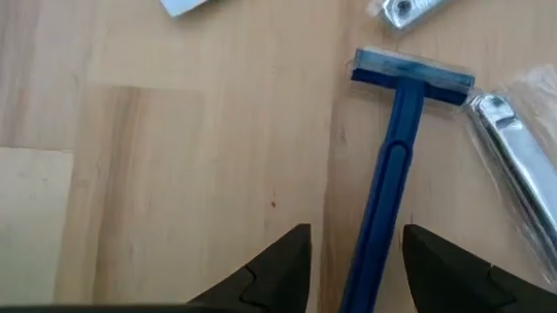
In the end effector's frame, what displacement reaches the blue razor at (421, 79)? (in centimetres)
right by 2.0 centimeters, then up by 5.0 centimeters, then forward by 1.8 centimeters
